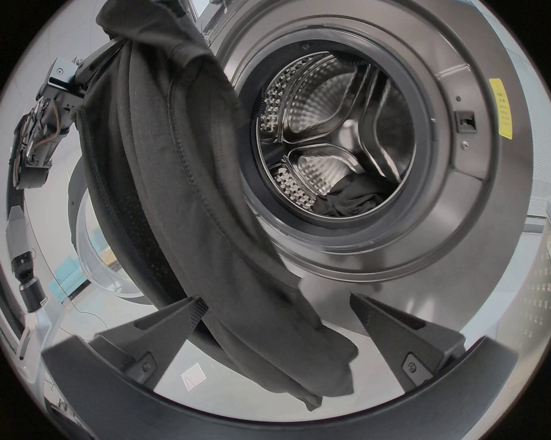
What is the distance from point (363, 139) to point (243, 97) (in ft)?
1.02

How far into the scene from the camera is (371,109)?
28.0 cm

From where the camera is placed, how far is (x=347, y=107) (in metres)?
0.31

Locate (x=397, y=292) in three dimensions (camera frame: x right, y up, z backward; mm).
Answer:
(187, -114, -177)

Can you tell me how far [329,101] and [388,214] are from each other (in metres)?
0.39

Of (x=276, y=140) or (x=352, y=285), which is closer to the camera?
(x=352, y=285)

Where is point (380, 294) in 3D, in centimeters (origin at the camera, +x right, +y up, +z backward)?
(17.3, -12.4, -20.0)

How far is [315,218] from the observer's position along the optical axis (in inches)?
11.91

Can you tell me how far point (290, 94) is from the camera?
0.39 metres

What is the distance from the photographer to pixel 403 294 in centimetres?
17.0

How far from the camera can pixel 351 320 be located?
290 mm

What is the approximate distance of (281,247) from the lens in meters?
0.33

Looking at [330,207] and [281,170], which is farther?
[281,170]

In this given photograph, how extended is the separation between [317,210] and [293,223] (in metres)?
0.10

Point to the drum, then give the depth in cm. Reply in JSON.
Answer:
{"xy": [338, 133], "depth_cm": 36.9}

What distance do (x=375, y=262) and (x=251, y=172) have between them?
0.913ft

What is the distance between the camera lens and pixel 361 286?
0.22m

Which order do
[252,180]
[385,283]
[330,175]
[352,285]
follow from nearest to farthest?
1. [385,283]
2. [352,285]
3. [252,180]
4. [330,175]
